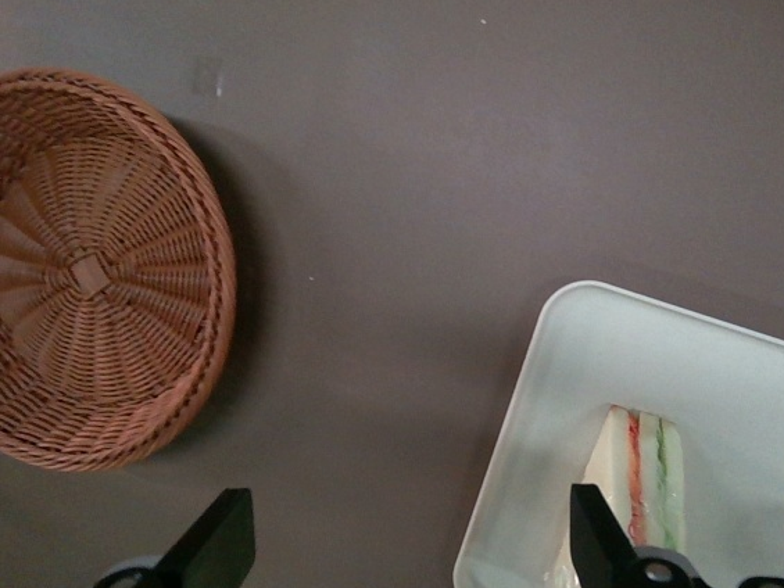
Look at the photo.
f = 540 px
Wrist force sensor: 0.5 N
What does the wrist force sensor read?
0.5 N

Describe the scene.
A round brown basket sits empty on a plain grey-brown surface at the left. At the lower right, a white container holds a layered sandwich. Two dark gripper fingers reach in from the bottom edge.

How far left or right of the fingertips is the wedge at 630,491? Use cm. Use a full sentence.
With respect to the gripper tips, the lateral displacement of the wedge at 630,491 is 13.0 cm to the right.

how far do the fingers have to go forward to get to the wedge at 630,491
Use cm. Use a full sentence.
The forward offset of the wedge at 630,491 from the gripper's fingertips along the gripper's pointing direction is 16.4 cm.

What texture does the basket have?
Woven, like wicker

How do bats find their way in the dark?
Many bats use echolocation, making sounds and listening for the echoes.

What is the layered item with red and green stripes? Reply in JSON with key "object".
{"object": "sandwich"}

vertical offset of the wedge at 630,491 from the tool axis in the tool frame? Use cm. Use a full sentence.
Viewed through the wrist-mounted camera, the wedge at 630,491 is displaced vertically from the gripper's boresight by 10.1 cm down.

